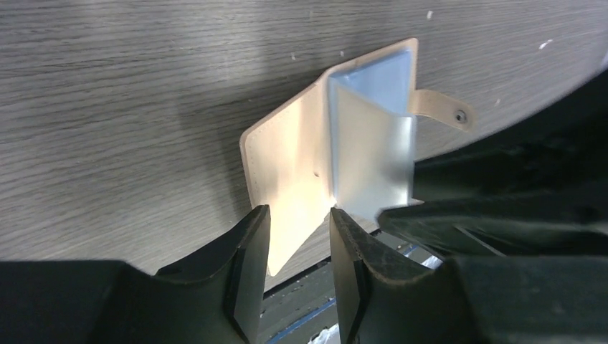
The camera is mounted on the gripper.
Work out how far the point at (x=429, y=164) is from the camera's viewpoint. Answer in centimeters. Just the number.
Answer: 16.4
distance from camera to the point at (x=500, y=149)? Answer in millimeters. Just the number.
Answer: 150
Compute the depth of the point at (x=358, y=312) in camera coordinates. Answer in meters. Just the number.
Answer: 0.070
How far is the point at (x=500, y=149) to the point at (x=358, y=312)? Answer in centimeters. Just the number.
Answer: 12.3
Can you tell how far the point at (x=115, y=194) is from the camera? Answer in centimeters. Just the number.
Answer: 14.1
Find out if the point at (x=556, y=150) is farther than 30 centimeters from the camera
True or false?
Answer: false
